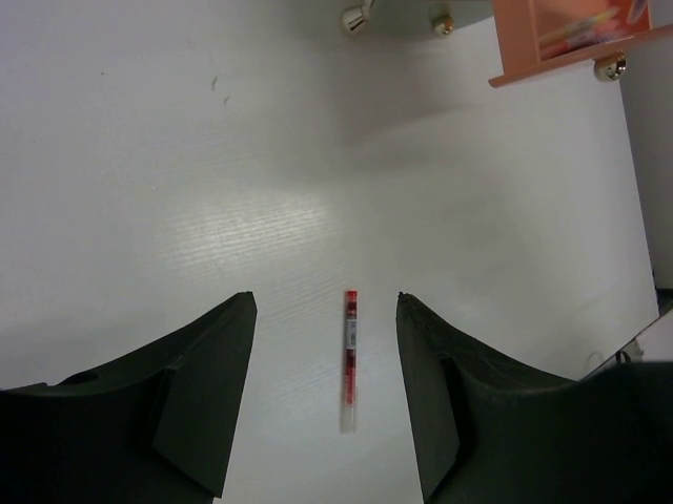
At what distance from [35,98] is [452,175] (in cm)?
41.6

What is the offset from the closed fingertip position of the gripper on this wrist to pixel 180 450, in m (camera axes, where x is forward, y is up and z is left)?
(-0.066, -0.022, 0.026)

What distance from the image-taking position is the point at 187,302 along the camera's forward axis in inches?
13.38

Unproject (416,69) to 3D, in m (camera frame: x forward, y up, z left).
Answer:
(0.484, 0.216, -0.090)

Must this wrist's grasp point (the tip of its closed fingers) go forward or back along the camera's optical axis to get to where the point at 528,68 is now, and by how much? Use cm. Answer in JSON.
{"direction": "forward", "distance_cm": 13.0}

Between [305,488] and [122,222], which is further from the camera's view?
[305,488]

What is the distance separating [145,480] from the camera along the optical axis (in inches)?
2.79

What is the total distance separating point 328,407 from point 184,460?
0.34 meters

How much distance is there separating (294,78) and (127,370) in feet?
1.23

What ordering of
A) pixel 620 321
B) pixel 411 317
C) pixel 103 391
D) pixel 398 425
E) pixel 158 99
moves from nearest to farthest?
pixel 103 391 → pixel 411 317 → pixel 158 99 → pixel 398 425 → pixel 620 321

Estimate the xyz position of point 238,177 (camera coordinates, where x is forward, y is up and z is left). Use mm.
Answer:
(366, 66, 91)

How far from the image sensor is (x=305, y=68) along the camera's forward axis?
40.6cm

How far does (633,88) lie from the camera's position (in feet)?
2.65

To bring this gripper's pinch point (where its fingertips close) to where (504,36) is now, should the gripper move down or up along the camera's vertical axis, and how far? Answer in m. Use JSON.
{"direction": "up", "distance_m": 0.170}

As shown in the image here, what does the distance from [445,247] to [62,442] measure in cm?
47.2

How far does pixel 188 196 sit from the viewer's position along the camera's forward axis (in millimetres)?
343

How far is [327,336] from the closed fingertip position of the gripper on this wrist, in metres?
0.27

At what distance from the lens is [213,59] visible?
36.0cm

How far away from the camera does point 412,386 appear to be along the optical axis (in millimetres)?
118

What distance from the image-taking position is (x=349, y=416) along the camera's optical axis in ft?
1.36

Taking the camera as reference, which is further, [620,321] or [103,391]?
[620,321]

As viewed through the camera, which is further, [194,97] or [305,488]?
[305,488]

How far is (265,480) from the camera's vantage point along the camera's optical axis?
14.44 inches

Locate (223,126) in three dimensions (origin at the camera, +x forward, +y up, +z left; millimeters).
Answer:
(361, 111, 103)

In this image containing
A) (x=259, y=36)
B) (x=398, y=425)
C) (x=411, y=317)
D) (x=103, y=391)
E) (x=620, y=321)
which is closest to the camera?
(x=103, y=391)

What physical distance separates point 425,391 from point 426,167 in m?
0.41

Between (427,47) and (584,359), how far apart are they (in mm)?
520
